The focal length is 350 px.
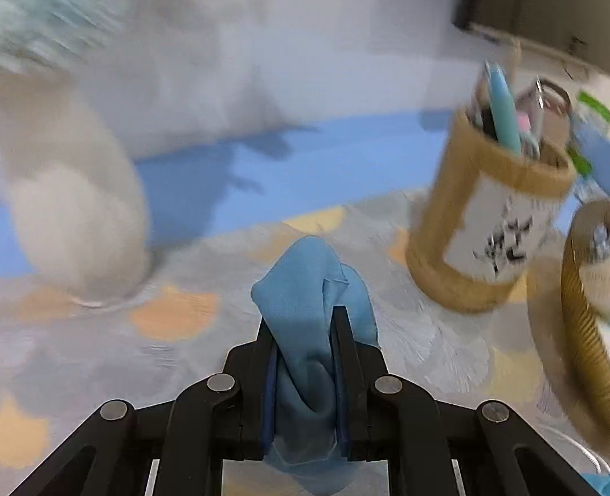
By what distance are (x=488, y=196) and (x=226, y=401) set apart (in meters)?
0.178

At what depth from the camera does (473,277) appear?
223 mm

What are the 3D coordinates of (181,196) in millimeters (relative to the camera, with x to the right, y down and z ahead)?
(-111, -46, 302)

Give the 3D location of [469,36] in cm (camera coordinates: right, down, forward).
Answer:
(24.4, -30.9, 40.8)

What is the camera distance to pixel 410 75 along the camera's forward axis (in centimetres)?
42.3

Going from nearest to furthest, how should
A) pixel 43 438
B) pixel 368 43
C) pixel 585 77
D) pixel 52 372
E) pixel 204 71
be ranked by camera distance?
pixel 43 438, pixel 52 372, pixel 204 71, pixel 368 43, pixel 585 77

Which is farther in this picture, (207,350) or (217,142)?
(217,142)

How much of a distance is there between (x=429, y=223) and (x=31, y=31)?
249 millimetres

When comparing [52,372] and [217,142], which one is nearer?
[52,372]

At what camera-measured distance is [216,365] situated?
7.80 inches

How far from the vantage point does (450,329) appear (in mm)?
233

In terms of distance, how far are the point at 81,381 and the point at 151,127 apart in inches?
9.84

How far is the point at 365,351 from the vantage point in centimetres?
9.9

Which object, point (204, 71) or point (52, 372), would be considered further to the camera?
point (204, 71)

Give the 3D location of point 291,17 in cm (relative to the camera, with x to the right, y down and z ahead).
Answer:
(-1.3, -22.9, 29.6)

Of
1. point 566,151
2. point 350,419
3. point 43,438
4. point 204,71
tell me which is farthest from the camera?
point 566,151

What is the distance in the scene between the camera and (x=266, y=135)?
0.384 m

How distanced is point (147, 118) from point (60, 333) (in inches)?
8.69

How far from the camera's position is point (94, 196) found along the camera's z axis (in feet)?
0.540

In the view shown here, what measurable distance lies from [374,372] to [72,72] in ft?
0.547

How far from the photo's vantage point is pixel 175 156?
1.121 ft

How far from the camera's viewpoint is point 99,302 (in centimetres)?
21.2

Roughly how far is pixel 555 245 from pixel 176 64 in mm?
426
